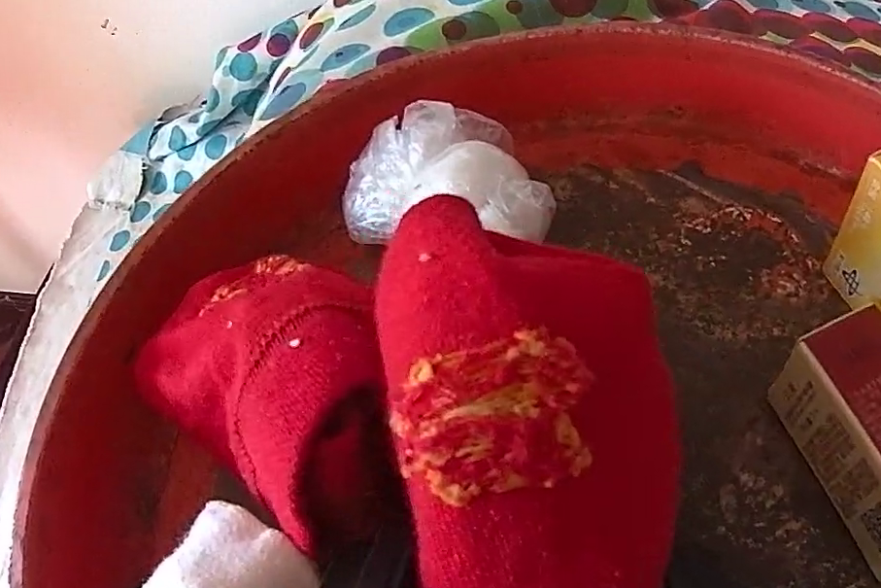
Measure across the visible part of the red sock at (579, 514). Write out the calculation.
True size ≈ 3.8 cm
Opposite edges: (417, 536), (675, 501)
Size in the image = √((675 − 417)² + (536 − 501)²) = 260 px
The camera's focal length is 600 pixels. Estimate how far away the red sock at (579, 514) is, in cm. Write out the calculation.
Distance = focal length × true size ÷ size in the image = 600 × 3.8 ÷ 260 = 8.8 cm
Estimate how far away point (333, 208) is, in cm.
19.9
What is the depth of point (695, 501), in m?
0.139
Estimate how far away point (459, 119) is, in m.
0.162
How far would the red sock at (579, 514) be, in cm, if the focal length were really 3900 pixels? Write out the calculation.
Distance = focal length × true size ÷ size in the image = 3900 × 3.8 ÷ 260 = 57.0 cm
